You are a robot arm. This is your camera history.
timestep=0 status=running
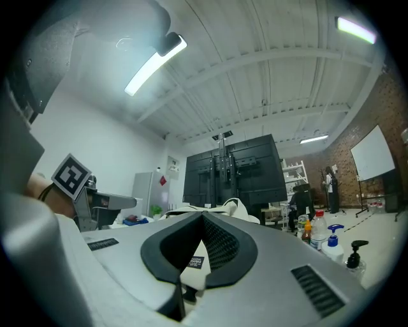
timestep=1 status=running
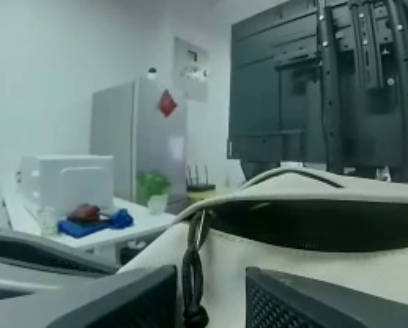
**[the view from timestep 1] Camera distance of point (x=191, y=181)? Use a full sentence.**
The depth of point (x=191, y=181) is 8.0 ft.

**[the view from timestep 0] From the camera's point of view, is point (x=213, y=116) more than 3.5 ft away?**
yep

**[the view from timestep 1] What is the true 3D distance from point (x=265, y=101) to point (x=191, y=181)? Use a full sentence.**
The straight-line distance between point (x=265, y=101) and point (x=191, y=181) is 5.1 ft.

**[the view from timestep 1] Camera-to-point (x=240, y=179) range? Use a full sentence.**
The estimated depth of point (x=240, y=179) from the camera is 10.1 ft.

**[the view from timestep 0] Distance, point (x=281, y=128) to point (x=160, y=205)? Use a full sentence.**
The straight-line distance between point (x=281, y=128) and point (x=160, y=205) is 13.7 ft.

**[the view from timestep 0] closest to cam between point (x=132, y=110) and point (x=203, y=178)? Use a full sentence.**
In the depth comparison of point (x=132, y=110) and point (x=203, y=178), the closer one is point (x=203, y=178).

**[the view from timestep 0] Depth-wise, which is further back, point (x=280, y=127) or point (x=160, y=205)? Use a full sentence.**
Given point (x=280, y=127) and point (x=160, y=205), the farther one from the lens is point (x=280, y=127).

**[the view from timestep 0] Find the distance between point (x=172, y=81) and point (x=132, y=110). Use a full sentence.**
Going straight from point (x=172, y=81) to point (x=132, y=110) covers 4.4 ft.

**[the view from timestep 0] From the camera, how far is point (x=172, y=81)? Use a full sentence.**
Point (x=172, y=81) lies at roughly 5.0 ft from the camera.

